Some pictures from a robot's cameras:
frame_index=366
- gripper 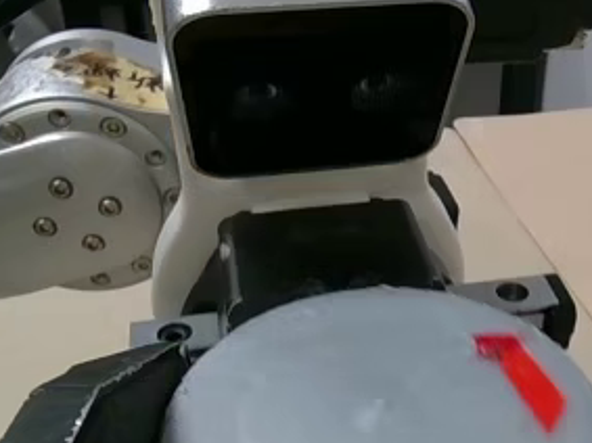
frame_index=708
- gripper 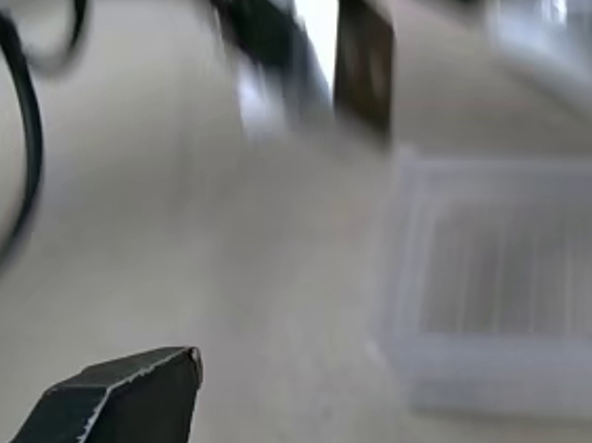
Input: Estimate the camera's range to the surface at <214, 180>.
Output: 35.4 cm
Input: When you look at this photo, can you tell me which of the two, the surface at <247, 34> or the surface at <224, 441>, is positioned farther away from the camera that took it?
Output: the surface at <224, 441>
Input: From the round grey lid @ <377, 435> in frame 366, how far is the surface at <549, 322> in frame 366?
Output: 6.6 cm
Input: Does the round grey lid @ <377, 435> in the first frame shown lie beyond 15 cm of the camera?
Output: nope
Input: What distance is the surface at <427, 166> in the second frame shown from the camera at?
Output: 33.6 cm
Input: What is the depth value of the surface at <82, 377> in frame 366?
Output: 8.1 cm
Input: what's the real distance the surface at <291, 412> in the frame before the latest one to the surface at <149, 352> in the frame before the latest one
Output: 1.7 cm
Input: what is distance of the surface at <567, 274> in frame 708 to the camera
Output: 28.4 cm
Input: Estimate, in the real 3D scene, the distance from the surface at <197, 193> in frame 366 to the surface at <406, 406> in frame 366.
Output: 7.1 cm
